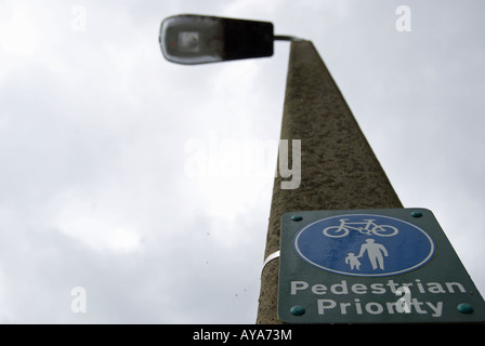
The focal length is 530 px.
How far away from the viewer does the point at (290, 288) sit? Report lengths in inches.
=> The picture puts the point at (290, 288) at a depth of 36.7 inches.
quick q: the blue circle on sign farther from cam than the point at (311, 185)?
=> Nope
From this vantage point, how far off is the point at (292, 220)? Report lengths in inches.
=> As far as I can tell, the point at (292, 220) is 44.0 inches from the camera.
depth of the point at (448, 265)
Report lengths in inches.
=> From where the picture was taken, the point at (448, 265) is about 36.9 inches away.
